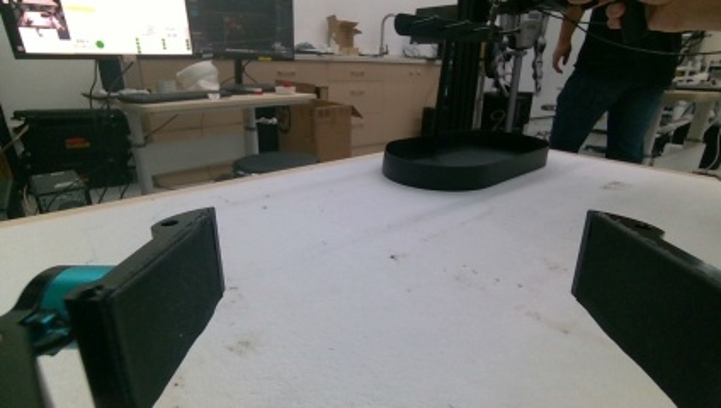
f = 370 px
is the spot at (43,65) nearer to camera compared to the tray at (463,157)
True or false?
False
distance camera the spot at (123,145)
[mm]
Approx. 2264 mm
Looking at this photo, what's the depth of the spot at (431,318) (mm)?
Approx. 214 mm
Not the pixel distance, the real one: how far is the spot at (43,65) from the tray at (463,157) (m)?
Approx. 2.850 m
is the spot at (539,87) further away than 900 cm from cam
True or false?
False
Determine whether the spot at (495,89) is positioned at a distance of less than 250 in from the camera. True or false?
True
